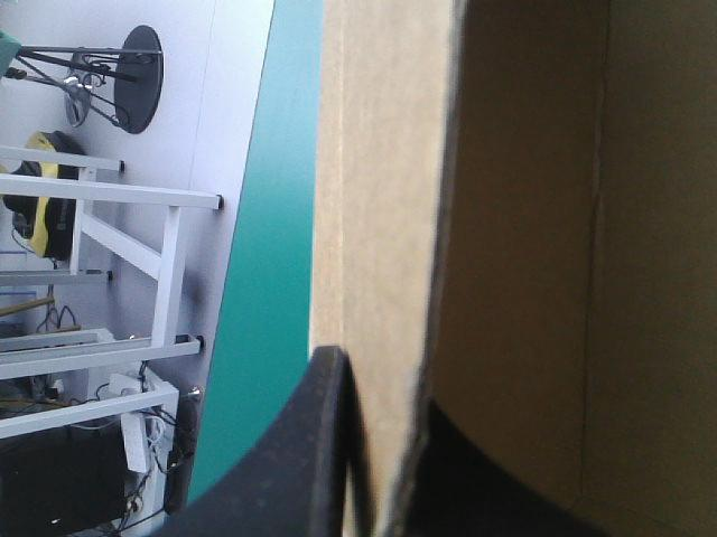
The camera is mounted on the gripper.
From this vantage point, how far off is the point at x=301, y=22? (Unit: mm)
409 millimeters
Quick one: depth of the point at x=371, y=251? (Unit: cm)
8.7 centimeters
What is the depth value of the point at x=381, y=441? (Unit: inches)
3.1 inches
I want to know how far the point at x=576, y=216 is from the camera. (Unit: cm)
22.1 centimeters
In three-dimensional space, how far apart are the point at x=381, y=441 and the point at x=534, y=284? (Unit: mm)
146 millimeters
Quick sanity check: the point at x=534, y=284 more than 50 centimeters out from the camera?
no
